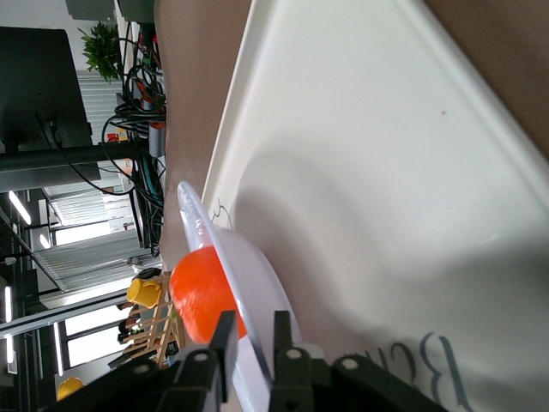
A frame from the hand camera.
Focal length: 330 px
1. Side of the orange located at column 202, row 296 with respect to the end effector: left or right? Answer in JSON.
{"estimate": "left"}
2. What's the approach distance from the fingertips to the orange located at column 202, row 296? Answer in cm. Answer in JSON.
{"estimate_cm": 4.7}
